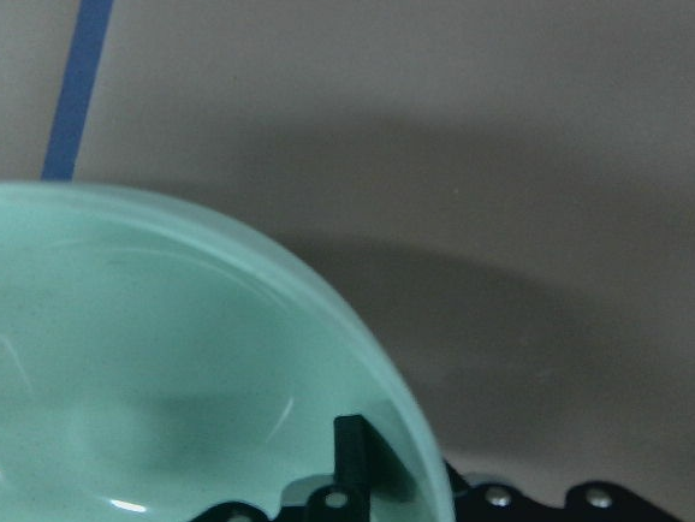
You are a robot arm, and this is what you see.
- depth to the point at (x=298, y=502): 5 in
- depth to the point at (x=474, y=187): 6 in
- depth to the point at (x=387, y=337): 7 in
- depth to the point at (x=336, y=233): 6 in
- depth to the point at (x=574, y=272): 6 in
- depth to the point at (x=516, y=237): 6 in
